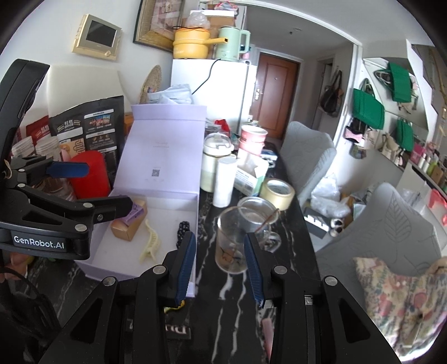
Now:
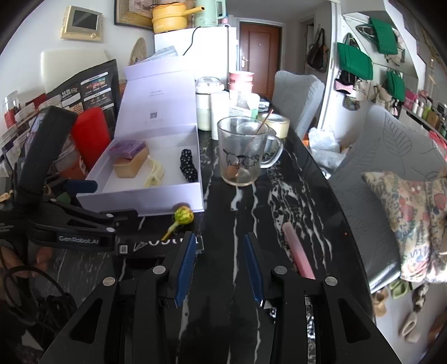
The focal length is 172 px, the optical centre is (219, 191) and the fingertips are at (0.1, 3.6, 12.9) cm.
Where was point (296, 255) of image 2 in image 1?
[267, 345]
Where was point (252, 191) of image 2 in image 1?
[242, 280]
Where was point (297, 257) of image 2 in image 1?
[268, 347]
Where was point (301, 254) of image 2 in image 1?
[272, 346]
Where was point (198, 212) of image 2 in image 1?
[188, 297]
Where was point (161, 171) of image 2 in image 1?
[157, 245]
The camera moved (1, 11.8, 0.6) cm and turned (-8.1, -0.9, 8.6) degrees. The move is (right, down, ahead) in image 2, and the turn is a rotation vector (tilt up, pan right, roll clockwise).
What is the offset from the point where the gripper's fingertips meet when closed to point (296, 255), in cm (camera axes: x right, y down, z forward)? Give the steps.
Match in image 1: (267, 345)
Lens distortion: too large to triangulate
Depth: about 20.6 cm
Right of the camera: about 10.4 cm
Down from the camera: about 8.7 cm
From the fingertips = (right, down, depth) - fingertips = (10.4, 8.7, 20.6) - (0.1, 3.6, 12.9) = (10.3, 5.1, 7.7) cm
Between the fingers? no
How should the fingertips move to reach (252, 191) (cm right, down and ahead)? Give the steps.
Match in image 1: (242, 280)
Lens distortion: too large to triangulate
Depth: about 31.2 cm
Right of the camera = (x - centre x) * depth / focal length = (252 - 219) * 31.2 / 172 = 6.0 cm
Down from the camera = (y - centre y) * depth / focal length = (191 - 191) * 31.2 / 172 = 0.0 cm
From the fingertips = (right, down, depth) - fingertips = (6.0, 0.0, 31.2) - (0.1, 3.6, 12.9) = (5.9, -3.6, 18.3) cm
Between the fingers? no
